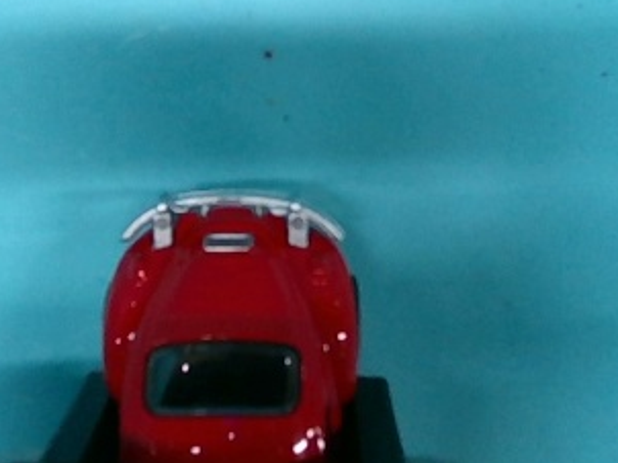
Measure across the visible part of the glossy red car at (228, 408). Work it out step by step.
Actual size ≈ 3.6 cm
Endpoints: (117, 408), (344, 408)
Apparent size = 344 - 117 = 227 px
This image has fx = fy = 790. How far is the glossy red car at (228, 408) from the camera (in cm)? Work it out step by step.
Depth = focal length * actual size / apparent size = 790 * 3.6 / 227 = 12.5 cm
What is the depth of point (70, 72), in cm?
15.1
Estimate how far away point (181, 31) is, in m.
0.151
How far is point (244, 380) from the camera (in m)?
0.121
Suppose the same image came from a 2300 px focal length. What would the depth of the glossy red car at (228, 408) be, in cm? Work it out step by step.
Depth = focal length * actual size / apparent size = 2300 * 3.6 / 227 = 36.5 cm
